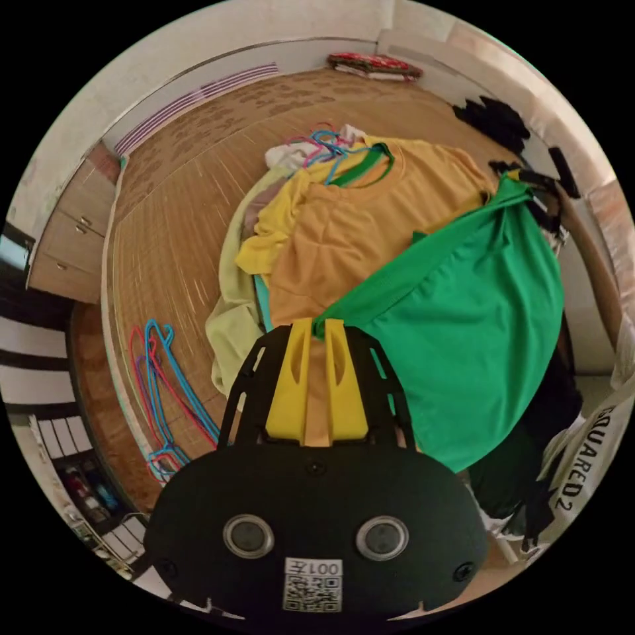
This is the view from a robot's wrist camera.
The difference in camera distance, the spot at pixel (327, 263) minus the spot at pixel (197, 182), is -0.14 meters.
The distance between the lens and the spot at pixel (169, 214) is 0.35 meters.
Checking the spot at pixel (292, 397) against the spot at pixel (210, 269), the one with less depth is the spot at pixel (292, 397).
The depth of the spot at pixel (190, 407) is 0.27 meters.
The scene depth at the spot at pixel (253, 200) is 0.28 meters.
